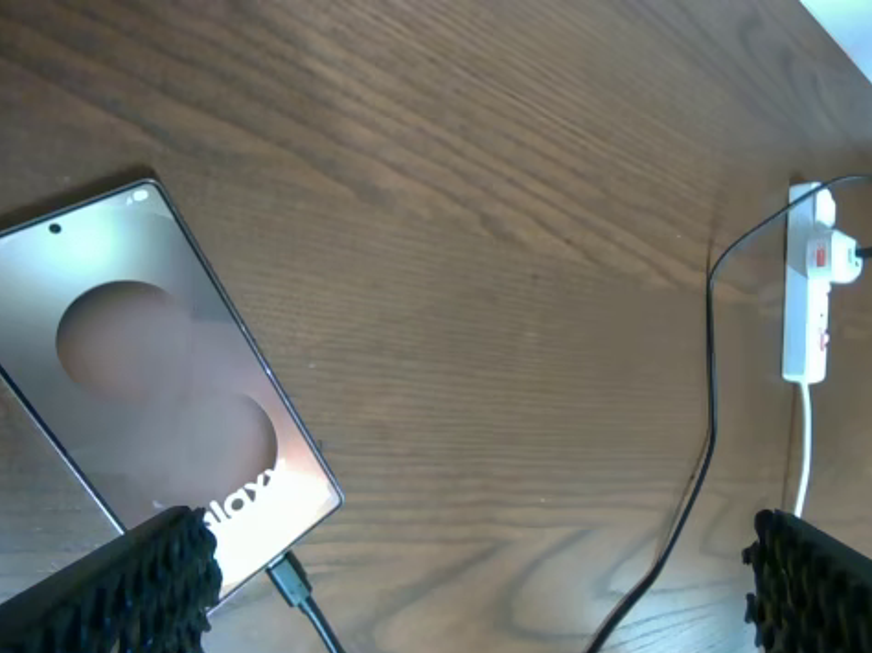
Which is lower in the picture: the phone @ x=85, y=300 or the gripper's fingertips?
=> In the picture, the gripper's fingertips appear lower than the phone @ x=85, y=300.
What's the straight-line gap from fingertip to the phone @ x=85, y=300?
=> 7.7 in from the fingertips.
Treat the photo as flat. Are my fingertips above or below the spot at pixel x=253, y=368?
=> The fingertips appear below the spot at pixel x=253, y=368 in the photo.
